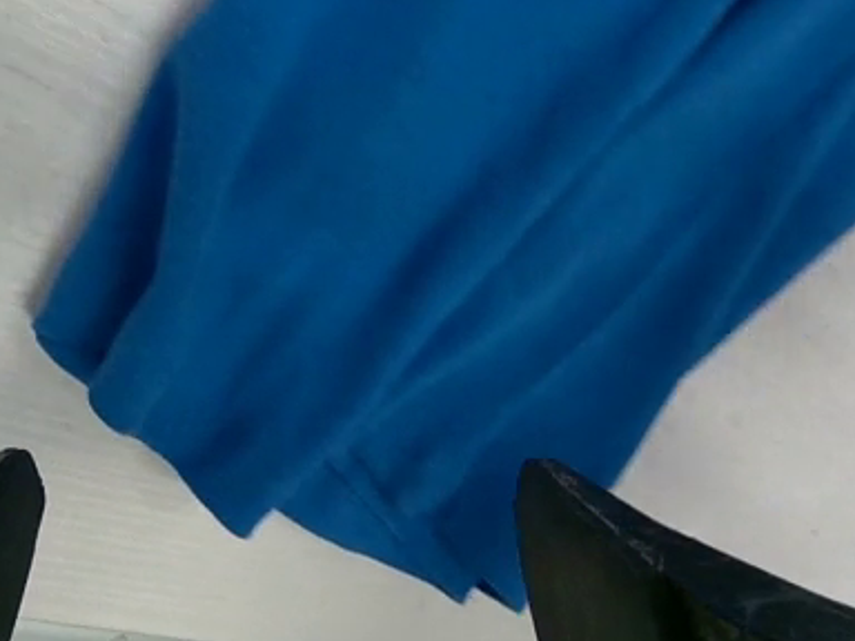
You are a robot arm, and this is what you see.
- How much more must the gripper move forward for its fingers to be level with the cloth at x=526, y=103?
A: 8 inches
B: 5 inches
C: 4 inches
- C: 4 inches
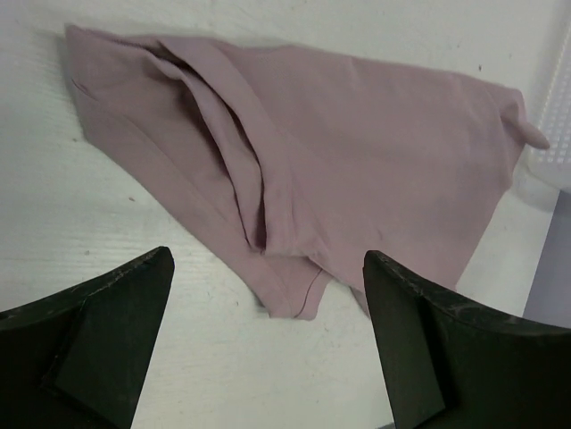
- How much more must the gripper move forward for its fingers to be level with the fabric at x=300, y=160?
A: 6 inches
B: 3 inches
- A: 6 inches
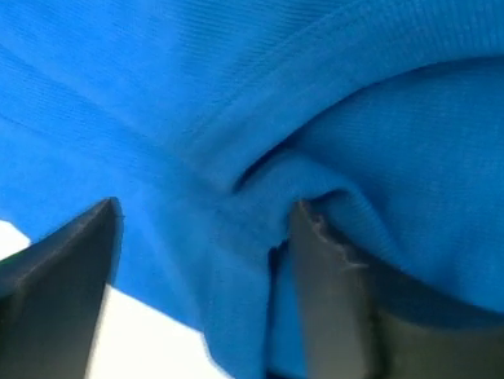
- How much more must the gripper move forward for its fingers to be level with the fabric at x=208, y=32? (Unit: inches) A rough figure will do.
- 2 inches
